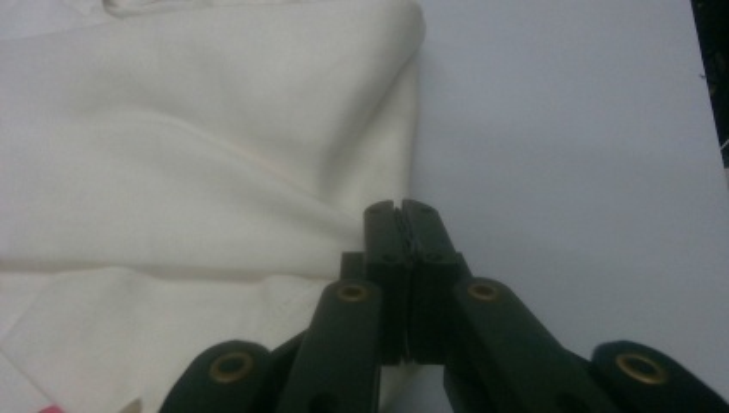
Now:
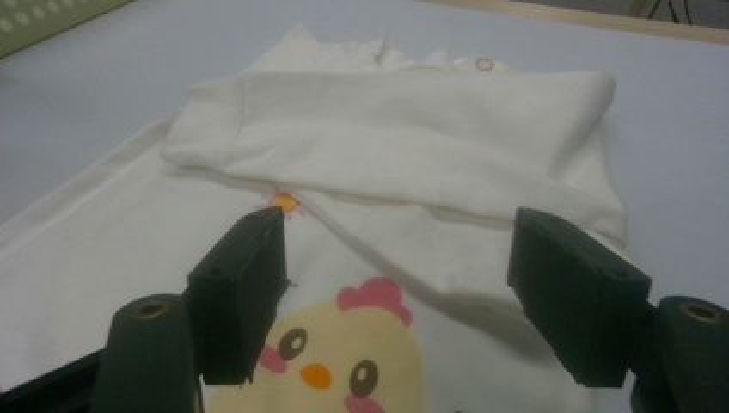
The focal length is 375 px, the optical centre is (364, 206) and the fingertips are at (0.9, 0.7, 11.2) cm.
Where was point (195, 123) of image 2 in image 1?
out of view
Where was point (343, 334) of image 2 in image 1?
out of view
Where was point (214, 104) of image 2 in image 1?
out of view
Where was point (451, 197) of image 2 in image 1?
[172, 247]
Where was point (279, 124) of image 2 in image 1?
out of view
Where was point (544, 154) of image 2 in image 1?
[312, 151]
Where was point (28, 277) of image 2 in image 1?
out of view
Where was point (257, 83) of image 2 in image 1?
out of view
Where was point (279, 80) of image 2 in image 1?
out of view
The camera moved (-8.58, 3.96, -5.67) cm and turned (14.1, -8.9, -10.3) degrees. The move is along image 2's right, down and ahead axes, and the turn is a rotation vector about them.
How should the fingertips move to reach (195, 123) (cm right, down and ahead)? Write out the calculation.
In image 1: out of view, so can't triangulate
Depth ≈ 22.1 cm
Right of the camera = (x − centre x) × depth ÷ focal length = (195 − 364) × 22.1 ÷ 375 = -10.0 cm
Down from the camera = (y − centre y) × depth ÷ focal length = (123 − 206) × 22.1 ÷ 375 = -4.9 cm
From the fingertips = (right, down, depth) − fingertips = (-10.0, -4.9, 22.1) − (0.9, 0.7, 11.2) = (-10.9, -5.6, 10.9) cm
Is that point where the fingertips would close? no
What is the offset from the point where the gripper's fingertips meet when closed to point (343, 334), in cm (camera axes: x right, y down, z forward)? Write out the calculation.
In image 1: out of view, so can't triangulate
Depth ≈ 14.7 cm
Right of the camera = (x − centre x) × depth ÷ focal length = (343 − 364) × 14.7 ÷ 375 = -0.8 cm
Down from the camera = (y − centre y) × depth ÷ focal length = (334 − 206) × 14.7 ÷ 375 = 5.0 cm
From the fingertips = (right, down, depth) − fingertips = (-0.8, 5.0, 14.7) − (0.9, 0.7, 11.2) = (-1.7, 4.3, 3.5) cm
Is that point where the fingertips would close? no
